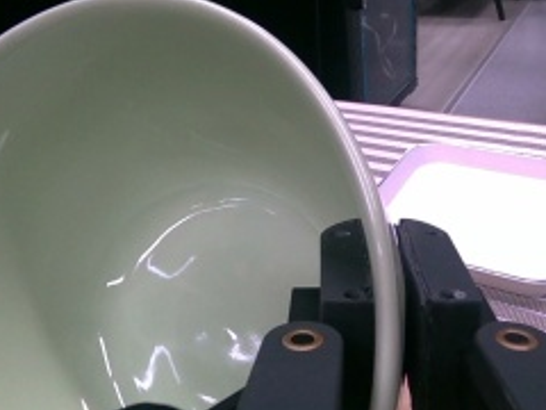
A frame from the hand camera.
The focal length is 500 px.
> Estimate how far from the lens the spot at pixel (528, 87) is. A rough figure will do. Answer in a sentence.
From the lens, the spot at pixel (528, 87) is about 83 in away.
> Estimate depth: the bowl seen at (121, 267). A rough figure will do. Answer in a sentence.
The bowl seen at (121, 267) lies at roughly 7 in from the camera.
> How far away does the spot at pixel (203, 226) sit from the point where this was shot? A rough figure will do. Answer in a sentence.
Measured from the camera, the spot at pixel (203, 226) is 6 in away.
